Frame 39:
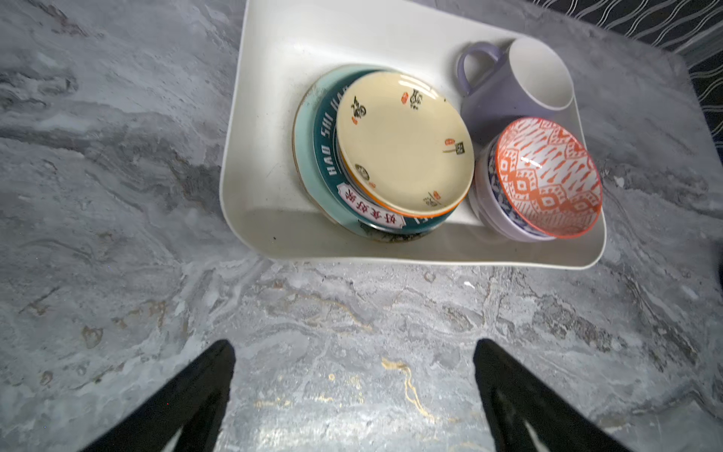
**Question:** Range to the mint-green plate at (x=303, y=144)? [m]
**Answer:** 0.252

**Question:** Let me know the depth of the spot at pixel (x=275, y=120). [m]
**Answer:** 0.277

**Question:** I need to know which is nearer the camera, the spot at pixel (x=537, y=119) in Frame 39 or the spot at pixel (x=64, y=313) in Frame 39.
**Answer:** spot at pixel (x=64, y=313) in Frame 39

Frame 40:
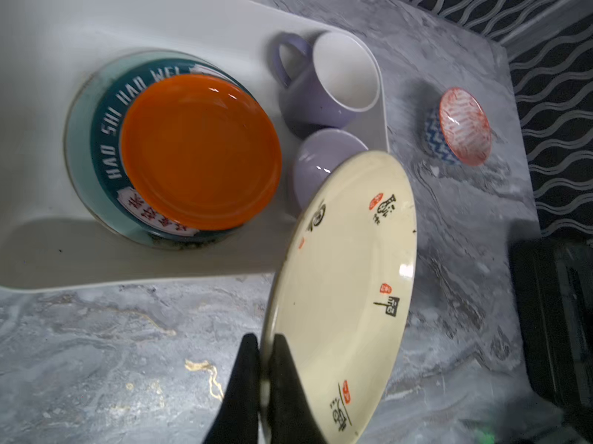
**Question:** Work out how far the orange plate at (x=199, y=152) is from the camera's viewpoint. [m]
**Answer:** 0.238

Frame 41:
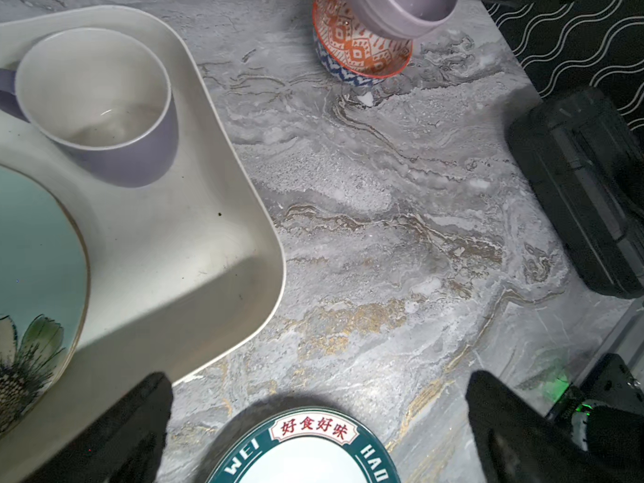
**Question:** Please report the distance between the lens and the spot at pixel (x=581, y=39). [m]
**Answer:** 0.438

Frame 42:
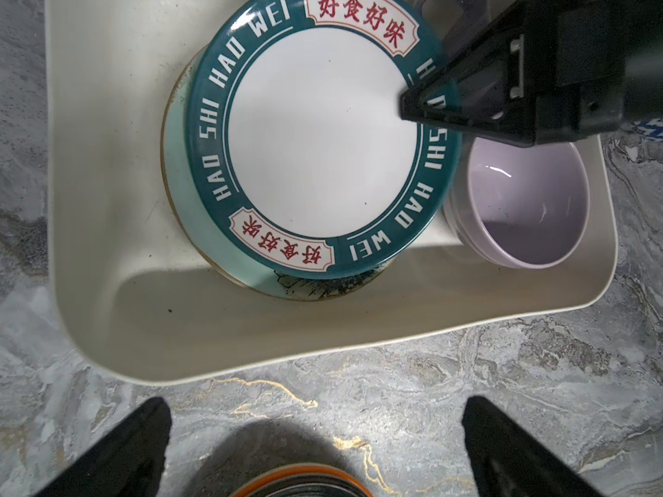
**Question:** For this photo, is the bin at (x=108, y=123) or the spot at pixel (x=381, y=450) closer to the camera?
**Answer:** bin at (x=108, y=123)

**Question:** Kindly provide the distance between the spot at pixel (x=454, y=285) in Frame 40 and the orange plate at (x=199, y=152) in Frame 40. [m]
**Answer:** 0.434

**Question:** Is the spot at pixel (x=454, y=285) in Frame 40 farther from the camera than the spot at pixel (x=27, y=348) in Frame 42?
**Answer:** Yep.

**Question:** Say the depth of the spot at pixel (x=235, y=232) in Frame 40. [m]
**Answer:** 0.275

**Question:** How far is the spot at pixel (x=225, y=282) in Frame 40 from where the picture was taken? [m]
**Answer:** 0.270

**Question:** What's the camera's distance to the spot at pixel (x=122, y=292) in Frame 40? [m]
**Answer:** 0.224

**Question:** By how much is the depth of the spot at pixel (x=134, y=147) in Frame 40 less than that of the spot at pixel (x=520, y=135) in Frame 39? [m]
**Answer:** 0.066

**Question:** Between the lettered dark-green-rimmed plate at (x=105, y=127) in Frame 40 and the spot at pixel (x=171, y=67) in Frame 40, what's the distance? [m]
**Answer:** 0.088

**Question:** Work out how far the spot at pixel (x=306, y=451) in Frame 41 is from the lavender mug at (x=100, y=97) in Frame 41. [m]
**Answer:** 0.330

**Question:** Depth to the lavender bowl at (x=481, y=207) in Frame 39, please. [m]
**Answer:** 0.282

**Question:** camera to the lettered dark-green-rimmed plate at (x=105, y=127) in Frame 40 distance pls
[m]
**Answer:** 0.205

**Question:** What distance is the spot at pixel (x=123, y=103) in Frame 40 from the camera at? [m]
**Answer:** 0.212

